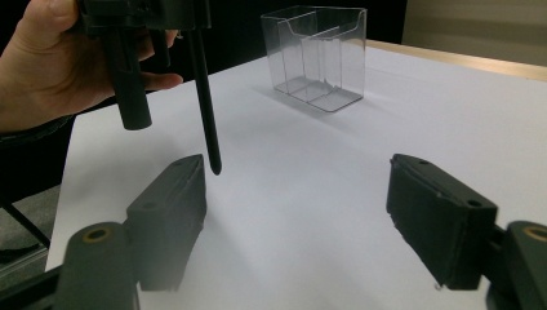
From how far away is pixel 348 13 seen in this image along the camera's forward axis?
0.310 meters

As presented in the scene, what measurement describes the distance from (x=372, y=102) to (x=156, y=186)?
0.303 m

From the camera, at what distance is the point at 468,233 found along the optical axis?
7.0 centimetres

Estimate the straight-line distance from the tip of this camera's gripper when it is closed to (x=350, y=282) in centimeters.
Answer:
9.0

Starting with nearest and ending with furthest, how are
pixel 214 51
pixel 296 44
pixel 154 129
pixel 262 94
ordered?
pixel 296 44
pixel 154 129
pixel 262 94
pixel 214 51

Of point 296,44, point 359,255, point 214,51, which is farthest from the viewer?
point 214,51

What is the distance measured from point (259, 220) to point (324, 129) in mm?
133

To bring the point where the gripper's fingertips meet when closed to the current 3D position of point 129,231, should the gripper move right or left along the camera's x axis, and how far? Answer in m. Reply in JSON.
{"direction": "left", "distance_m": 0.042}

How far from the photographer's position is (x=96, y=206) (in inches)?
10.18

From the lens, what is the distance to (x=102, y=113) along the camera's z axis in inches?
17.93

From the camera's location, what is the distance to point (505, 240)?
0.211ft

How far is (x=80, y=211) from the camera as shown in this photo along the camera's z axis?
25.5cm

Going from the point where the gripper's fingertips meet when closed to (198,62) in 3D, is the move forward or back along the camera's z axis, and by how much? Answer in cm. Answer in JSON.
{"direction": "forward", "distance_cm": 4.1}

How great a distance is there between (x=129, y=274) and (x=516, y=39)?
1.527 metres

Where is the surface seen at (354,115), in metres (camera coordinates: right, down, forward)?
(0.090, -0.044, 0.313)

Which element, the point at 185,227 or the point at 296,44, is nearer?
the point at 185,227

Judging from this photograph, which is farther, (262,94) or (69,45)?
(262,94)

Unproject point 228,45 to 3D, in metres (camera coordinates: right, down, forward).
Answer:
(-0.131, -0.324, 0.834)

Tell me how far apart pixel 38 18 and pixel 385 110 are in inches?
12.03

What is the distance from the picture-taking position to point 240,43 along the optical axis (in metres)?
0.844

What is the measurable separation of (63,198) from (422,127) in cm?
36.2

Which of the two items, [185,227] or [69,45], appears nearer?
[185,227]

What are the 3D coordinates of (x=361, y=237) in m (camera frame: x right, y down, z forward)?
(0.058, 0.054, 0.184)

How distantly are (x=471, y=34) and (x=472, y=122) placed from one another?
4.068 ft

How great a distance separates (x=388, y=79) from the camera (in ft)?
1.222

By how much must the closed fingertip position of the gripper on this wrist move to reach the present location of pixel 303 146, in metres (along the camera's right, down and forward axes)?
(0.022, -0.015, 0.168)

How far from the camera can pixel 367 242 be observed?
0.180 metres
